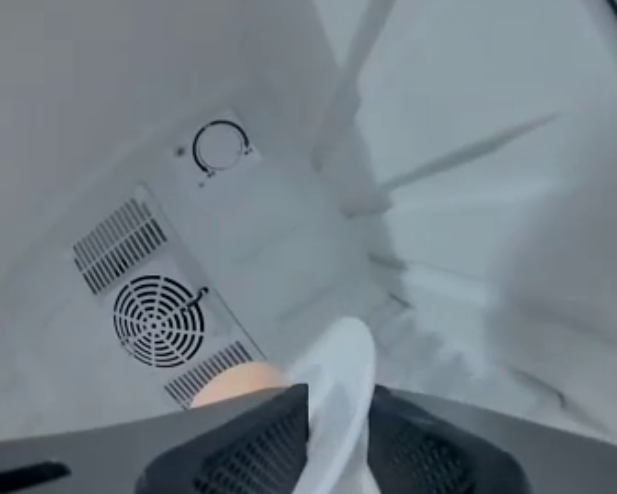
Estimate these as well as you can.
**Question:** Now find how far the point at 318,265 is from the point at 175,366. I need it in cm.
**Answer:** ~15.4 cm.

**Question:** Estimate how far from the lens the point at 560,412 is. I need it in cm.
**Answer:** ~7.0 cm.

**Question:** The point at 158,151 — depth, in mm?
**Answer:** ~213 mm.

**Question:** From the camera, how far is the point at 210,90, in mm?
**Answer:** ~202 mm.

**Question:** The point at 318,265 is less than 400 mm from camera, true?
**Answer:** Yes.

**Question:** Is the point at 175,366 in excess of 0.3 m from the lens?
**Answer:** No.

